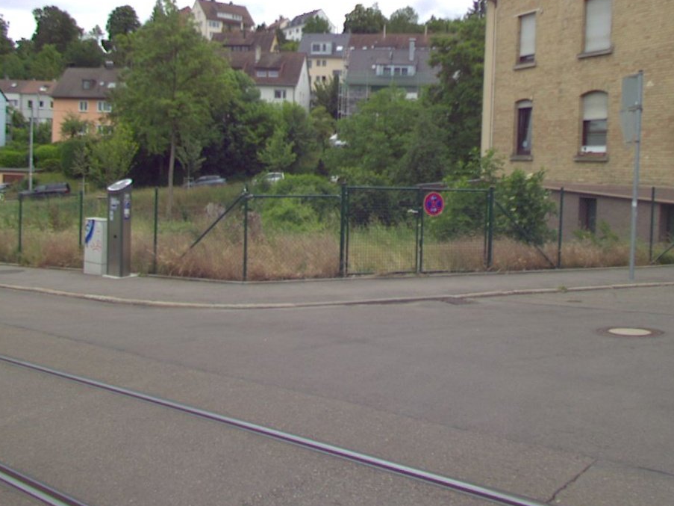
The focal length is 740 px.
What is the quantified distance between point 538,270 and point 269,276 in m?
5.55

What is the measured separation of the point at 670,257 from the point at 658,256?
24 cm

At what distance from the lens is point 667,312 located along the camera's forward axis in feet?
34.3

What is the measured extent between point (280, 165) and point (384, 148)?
12.4m

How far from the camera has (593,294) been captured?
12597 millimetres

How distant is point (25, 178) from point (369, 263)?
67.4 metres

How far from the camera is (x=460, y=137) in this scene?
2232 inches

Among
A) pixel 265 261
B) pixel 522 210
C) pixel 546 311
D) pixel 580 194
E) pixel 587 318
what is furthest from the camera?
pixel 580 194

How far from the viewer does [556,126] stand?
24.4 m

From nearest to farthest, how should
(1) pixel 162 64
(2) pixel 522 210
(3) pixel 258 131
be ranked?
(2) pixel 522 210, (1) pixel 162 64, (3) pixel 258 131

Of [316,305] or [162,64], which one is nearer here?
[316,305]

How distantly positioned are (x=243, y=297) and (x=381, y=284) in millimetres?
2649

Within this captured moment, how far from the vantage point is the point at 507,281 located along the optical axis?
44.5 ft

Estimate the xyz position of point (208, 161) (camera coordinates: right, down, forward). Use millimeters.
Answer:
(-12393, -8611, 70931)

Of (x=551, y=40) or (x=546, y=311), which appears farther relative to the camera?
(x=551, y=40)

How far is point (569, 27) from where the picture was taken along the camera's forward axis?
77.6ft

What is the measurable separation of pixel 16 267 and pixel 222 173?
186ft

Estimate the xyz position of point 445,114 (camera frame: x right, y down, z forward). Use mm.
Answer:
(7896, -9807, 53763)

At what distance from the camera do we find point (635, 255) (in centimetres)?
1591

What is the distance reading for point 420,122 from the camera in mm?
50025

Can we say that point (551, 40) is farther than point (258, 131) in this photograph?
No

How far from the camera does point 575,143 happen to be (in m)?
23.6

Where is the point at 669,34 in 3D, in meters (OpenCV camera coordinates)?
(9.10, -5.80, 20.20)
